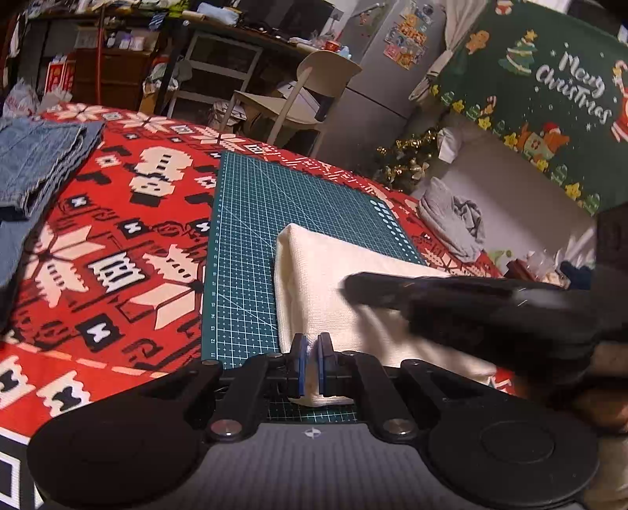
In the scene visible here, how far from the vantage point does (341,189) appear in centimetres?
46.6

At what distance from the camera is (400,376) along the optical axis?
0.092m

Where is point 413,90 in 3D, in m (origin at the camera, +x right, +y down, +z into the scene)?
(0.614, -1.133, 1.468)

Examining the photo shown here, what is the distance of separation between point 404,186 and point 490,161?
559 mm

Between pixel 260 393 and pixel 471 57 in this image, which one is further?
pixel 471 57

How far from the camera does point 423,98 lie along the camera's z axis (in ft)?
4.456

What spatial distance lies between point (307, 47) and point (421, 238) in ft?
5.085

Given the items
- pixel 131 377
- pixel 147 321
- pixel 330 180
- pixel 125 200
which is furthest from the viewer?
pixel 330 180

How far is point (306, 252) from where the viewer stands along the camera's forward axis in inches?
8.36

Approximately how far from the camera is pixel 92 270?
0.542 feet

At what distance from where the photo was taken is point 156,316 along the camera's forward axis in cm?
17.0

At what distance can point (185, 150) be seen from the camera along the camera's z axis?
1.132ft

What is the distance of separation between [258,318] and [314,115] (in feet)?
5.294

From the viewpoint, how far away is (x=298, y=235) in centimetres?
22.1

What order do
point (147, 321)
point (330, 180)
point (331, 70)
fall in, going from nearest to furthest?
point (147, 321) → point (330, 180) → point (331, 70)

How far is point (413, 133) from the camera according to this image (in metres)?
1.586

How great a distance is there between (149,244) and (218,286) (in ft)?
0.227

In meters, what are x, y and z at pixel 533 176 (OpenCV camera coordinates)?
(0.977, -0.433, 0.975)

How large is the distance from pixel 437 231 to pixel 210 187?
0.404m

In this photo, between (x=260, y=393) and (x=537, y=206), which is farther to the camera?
(x=537, y=206)

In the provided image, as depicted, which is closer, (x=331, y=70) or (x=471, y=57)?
(x=331, y=70)

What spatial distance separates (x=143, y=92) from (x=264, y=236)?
161.7 centimetres

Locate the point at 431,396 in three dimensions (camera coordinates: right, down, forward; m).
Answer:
(0.033, 0.034, 0.071)
